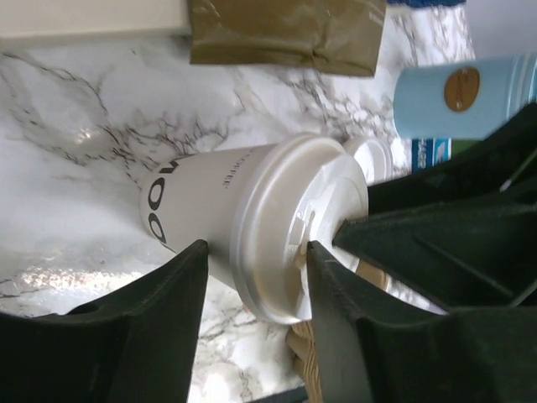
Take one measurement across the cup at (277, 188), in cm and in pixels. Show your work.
Actual size ≈ 7.9 cm
Edges: (211, 275), (318, 136)
Size in the image = sqrt((318 - 211)^2 + (275 - 136)^2) = 175 px
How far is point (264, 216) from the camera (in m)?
0.123
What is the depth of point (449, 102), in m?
0.420
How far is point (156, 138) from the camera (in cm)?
20.8
